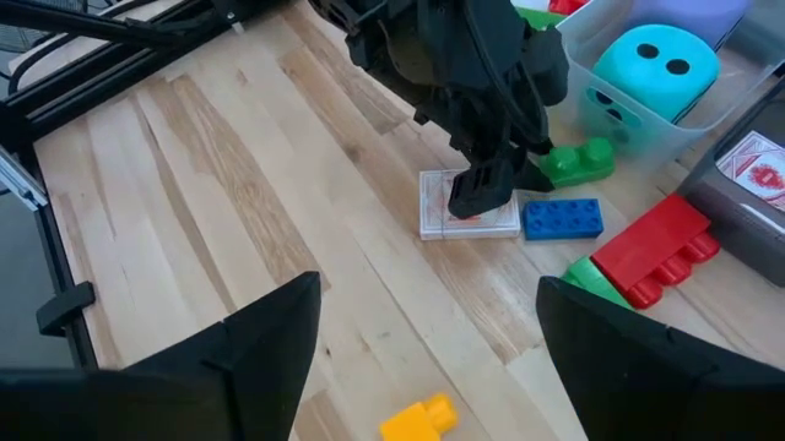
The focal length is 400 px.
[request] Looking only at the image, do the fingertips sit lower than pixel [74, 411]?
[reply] No.
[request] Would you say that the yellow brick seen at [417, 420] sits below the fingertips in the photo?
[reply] Yes.
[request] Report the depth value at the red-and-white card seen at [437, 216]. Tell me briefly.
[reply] Estimated at 37.9 centimeters.
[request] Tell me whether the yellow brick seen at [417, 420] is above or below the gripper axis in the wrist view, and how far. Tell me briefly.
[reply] Around 19.0 centimeters down, I think.
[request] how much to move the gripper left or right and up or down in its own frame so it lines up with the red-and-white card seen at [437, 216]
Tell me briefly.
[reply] Shift 3.1 centimeters to the right and 7.2 centimeters down.
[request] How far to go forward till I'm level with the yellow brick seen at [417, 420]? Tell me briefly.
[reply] Approx. 13.2 centimeters.
